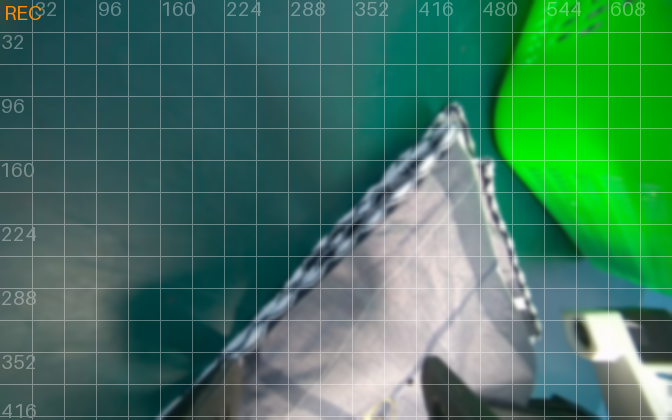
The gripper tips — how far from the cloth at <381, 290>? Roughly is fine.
0.03 m
